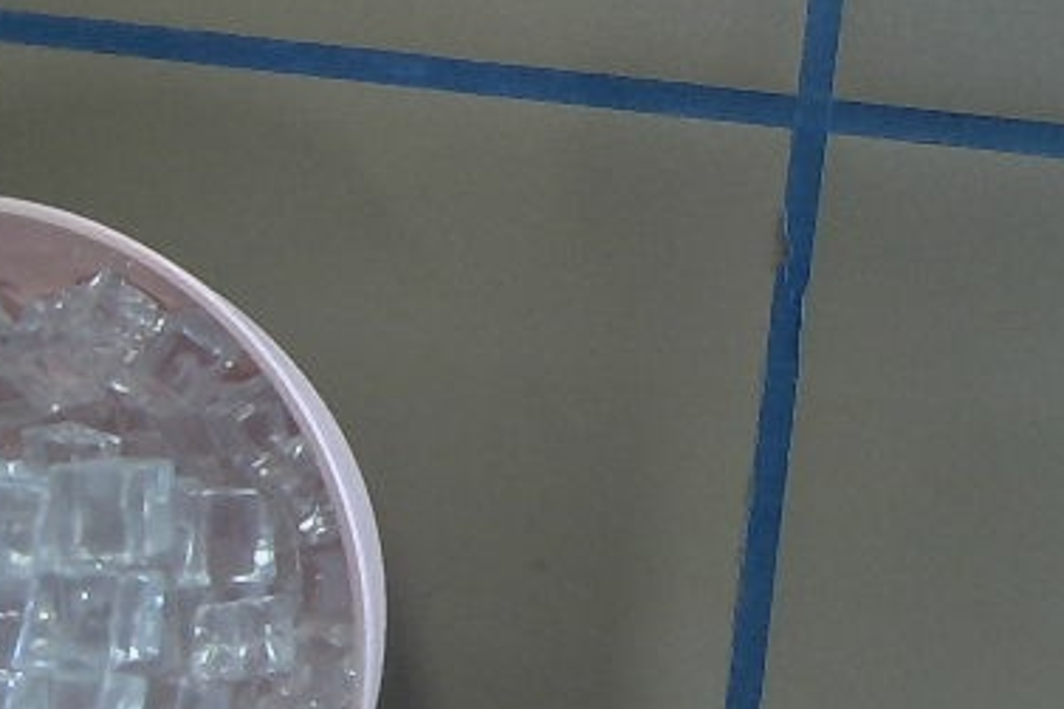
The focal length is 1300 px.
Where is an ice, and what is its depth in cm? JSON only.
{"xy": [246, 636], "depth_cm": 32.6}
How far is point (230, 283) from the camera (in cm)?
39.1
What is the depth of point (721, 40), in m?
0.39
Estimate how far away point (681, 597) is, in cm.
37.5
